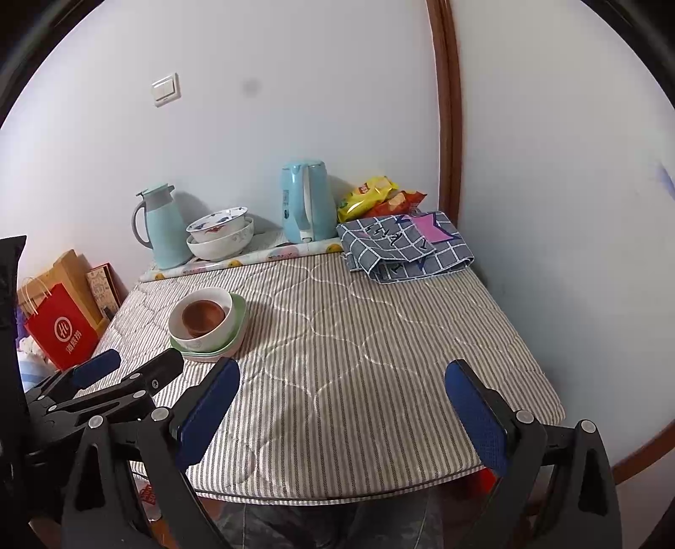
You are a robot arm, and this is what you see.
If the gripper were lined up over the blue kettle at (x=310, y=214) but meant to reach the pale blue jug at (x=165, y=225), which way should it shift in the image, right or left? left
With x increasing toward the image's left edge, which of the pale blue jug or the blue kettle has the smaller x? the blue kettle
